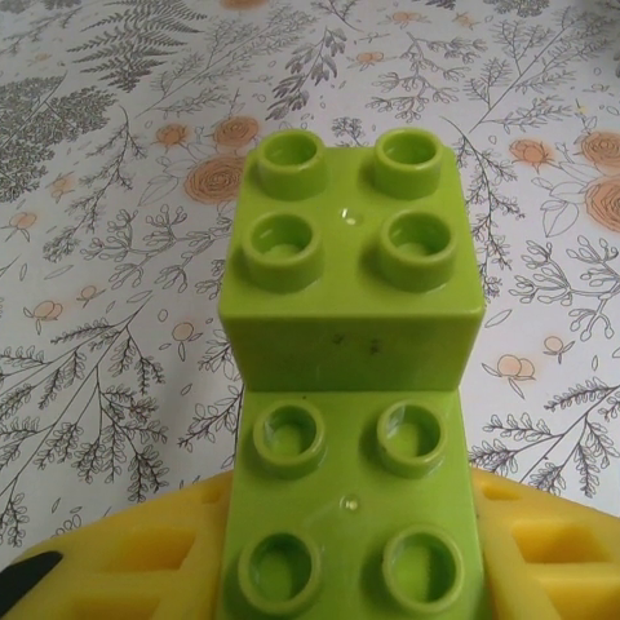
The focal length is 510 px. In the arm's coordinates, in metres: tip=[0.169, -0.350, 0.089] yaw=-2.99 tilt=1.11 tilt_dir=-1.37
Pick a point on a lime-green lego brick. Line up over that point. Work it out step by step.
Lime-green lego brick: at (320, 485)
Where the gripper would land: (351, 495)
Error right in the picture ≈ -0.001 m
Error up in the picture ≈ -0.008 m
Picture right, in the arm's axes = (cos(yaw), sin(yaw)) = (cos(-2.99), sin(-2.99)) = (-0.989, -0.151)
Picture up, in the arm's axes = (-sin(yaw), cos(yaw)) = (0.151, -0.989)
Move = error right · picture right + error up · picture up = -0.001 · (-0.989, -0.151) + (-0.008) · (0.151, -0.989) = (0.000, 0.008) m
Target = tip + move = (0.169, -0.350) + (0.000, 0.008) = (0.169, -0.342) m
Distance to move = √(0.000² + 0.008²) = 0.008 m
Lined up to begin with (within 0.02 m)? 0.008 < 0.02, so yes
